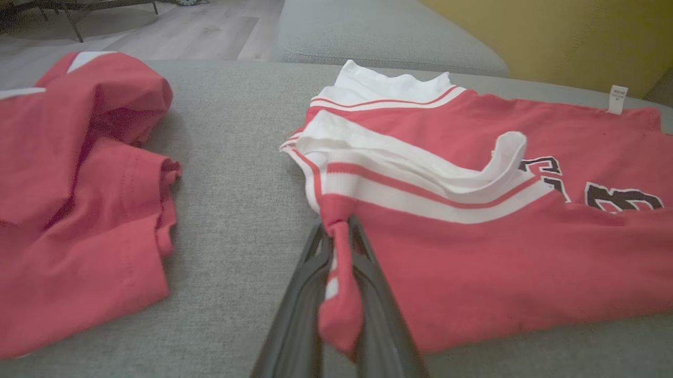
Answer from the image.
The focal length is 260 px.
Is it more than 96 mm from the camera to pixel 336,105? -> Yes.
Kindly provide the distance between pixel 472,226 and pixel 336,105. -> Approximately 154 mm.
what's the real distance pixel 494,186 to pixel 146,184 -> Approximately 199 mm.
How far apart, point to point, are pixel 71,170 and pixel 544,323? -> Approximately 261 mm.
